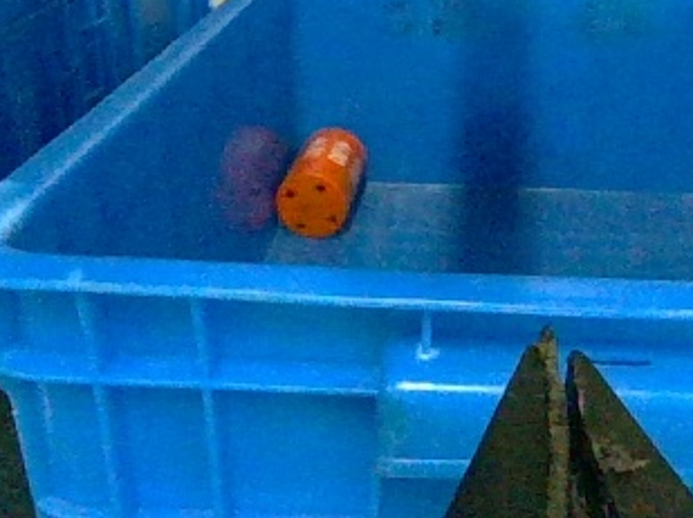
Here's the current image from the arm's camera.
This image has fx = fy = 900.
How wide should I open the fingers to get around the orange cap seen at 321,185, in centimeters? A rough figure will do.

I'd put it at 4 centimeters.

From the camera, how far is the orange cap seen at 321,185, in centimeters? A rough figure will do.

Estimated at 54 centimeters.

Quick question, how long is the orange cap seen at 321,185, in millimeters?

Around 74 millimeters long.

